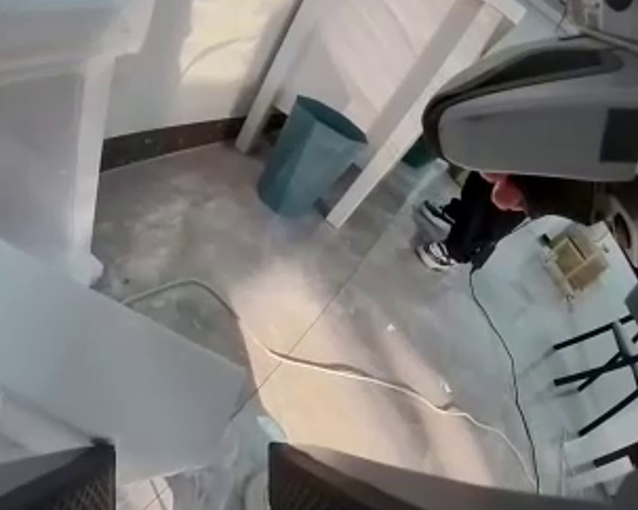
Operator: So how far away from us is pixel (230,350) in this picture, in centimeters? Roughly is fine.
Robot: 55 centimetres
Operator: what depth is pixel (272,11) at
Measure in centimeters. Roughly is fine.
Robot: 78 centimetres
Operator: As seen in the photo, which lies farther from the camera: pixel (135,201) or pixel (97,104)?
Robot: pixel (135,201)
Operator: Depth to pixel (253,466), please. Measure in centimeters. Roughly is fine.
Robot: 43 centimetres
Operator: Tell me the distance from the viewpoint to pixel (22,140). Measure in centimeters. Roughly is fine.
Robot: 25 centimetres
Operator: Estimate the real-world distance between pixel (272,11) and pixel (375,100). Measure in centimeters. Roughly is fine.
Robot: 37 centimetres
